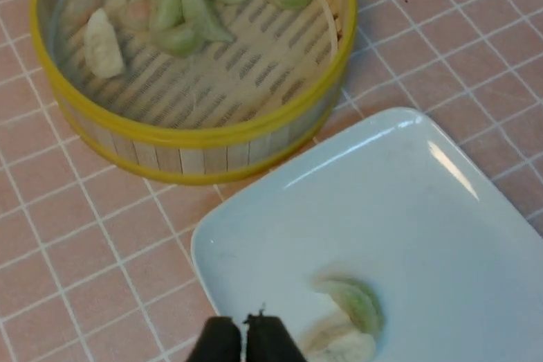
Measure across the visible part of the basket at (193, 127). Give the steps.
Real span ≈ 22.5 cm
Edges: (43, 67), (345, 67)
Span in pixels = 345 − 43 = 302 px
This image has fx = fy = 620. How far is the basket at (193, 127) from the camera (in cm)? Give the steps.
Distance = focal length × real span / span in pixels = 620 × 22.5 / 302 = 46.2 cm
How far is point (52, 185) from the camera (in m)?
0.499
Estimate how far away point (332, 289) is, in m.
0.455
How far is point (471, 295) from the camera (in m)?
0.462
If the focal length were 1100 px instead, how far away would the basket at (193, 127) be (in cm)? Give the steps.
Distance = focal length × real span / span in pixels = 1100 × 22.5 / 302 = 82.0 cm
